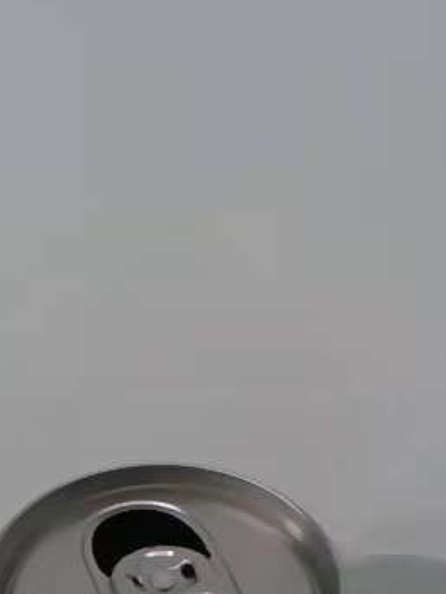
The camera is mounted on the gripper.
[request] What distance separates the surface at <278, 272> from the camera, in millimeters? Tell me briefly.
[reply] From where the picture was taken, the surface at <278, 272> is about 351 mm away.
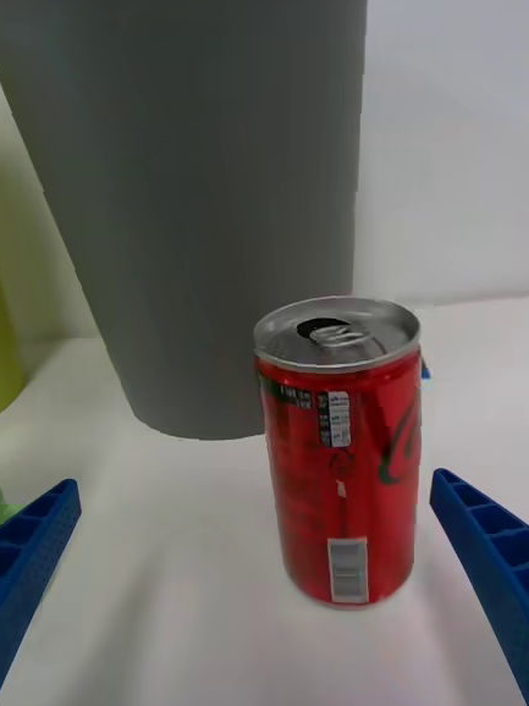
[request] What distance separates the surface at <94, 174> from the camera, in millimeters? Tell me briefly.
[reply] From where the picture was taken, the surface at <94, 174> is about 211 mm away.
